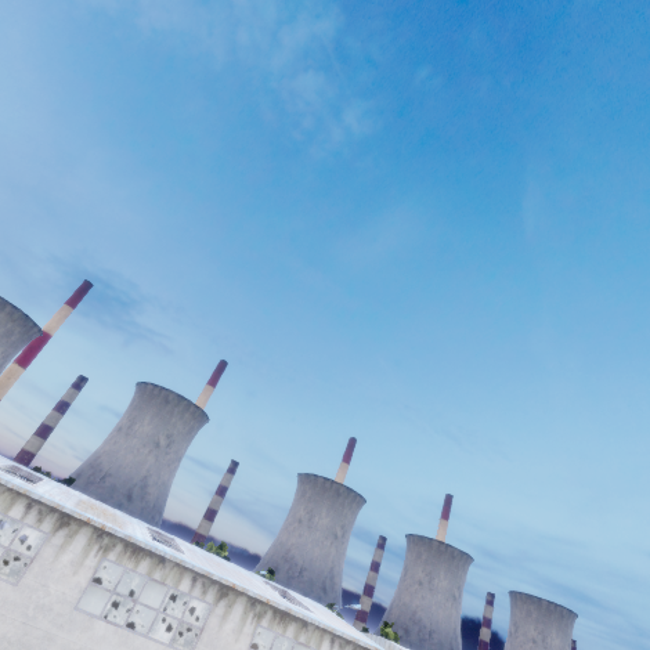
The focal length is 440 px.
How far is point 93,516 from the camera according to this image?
20.0 metres

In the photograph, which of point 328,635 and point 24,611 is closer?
point 24,611

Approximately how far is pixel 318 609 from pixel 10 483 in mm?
19187

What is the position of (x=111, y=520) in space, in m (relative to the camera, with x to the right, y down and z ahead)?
(-10.52, 9.64, 21.46)

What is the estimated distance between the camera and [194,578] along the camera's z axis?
20679 millimetres

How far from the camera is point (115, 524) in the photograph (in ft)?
68.2

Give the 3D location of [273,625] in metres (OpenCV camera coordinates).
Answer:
(-2.59, 14.75, 21.60)

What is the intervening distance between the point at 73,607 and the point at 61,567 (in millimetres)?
1697

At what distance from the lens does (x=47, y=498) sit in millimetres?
18756

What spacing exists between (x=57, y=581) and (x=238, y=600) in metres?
8.04

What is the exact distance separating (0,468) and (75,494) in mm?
4644

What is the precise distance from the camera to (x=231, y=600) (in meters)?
21.1

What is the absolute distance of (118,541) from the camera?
1973 cm

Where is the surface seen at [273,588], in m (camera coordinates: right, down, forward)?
(-3.34, 16.66, 27.85)

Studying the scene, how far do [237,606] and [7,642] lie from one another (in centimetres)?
921

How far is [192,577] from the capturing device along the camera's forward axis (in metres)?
20.7

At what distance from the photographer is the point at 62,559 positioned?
1858cm

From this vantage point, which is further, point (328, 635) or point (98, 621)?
point (328, 635)

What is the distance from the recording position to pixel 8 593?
17.4 metres

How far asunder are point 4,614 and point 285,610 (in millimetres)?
11885
